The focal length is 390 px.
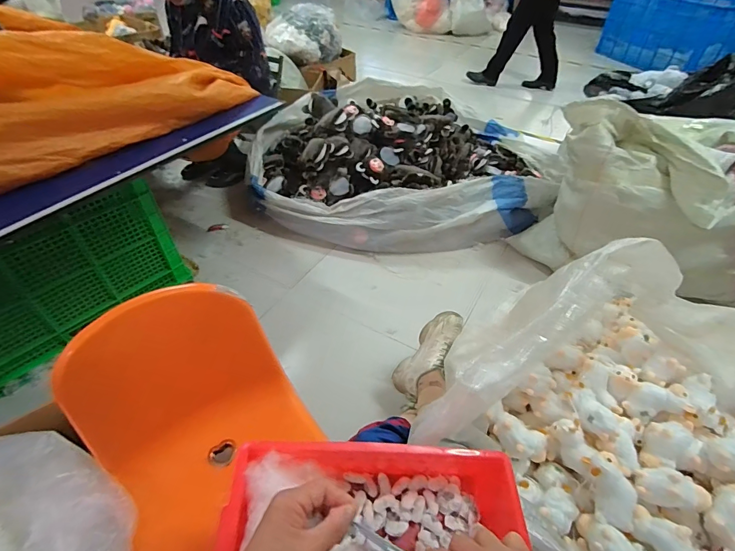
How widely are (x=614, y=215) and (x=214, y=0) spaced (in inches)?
64.10

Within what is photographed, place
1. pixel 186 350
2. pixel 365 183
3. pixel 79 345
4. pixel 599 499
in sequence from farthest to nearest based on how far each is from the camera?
pixel 365 183, pixel 599 499, pixel 186 350, pixel 79 345

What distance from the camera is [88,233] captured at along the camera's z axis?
104.0cm

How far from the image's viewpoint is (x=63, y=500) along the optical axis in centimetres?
55.2

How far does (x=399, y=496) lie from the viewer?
0.544 m

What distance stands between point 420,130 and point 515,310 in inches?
39.93

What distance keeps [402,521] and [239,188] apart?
58.65 inches

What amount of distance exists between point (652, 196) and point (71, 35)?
1.518 meters

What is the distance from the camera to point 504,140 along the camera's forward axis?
182.2 cm

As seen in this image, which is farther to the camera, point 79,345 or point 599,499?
point 599,499

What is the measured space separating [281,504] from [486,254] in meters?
1.314

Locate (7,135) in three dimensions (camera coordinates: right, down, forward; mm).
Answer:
(-713, -278, 764)

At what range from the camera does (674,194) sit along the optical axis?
1.146 metres

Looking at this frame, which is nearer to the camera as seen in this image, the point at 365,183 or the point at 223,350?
the point at 223,350

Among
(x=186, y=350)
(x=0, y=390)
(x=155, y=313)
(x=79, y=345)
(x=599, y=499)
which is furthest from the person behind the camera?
(x=0, y=390)

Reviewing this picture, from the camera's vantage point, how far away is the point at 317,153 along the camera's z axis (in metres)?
1.527

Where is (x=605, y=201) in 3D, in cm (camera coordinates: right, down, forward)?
(73.7, -22.8, 119.1)

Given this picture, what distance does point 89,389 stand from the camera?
53.8 centimetres

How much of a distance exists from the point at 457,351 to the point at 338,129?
3.561ft

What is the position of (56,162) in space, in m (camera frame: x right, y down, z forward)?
(-0.673, -0.245, 0.836)

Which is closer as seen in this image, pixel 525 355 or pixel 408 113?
pixel 525 355

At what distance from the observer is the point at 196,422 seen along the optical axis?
660 millimetres

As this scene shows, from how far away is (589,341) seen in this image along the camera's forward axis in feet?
3.407
